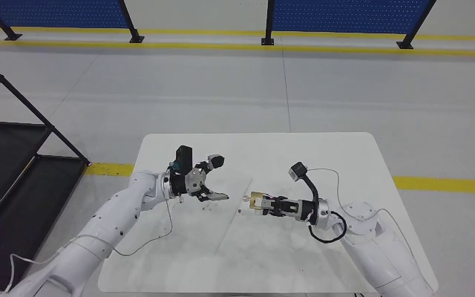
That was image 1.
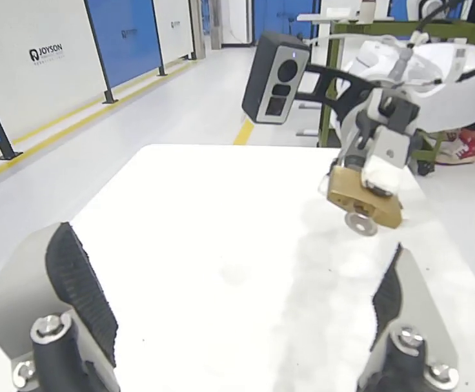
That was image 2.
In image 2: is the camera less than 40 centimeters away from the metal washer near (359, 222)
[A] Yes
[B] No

A

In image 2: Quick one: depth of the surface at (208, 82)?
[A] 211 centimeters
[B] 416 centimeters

B

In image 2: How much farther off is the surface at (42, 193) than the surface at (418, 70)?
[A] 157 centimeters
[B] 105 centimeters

A

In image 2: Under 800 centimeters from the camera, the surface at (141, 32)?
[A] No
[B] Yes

B

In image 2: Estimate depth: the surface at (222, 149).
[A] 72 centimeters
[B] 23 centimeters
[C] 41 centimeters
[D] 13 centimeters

A

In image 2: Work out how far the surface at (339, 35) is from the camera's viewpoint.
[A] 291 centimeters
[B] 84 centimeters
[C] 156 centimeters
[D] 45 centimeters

C

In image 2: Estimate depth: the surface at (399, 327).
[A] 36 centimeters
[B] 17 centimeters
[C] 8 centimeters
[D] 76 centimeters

C

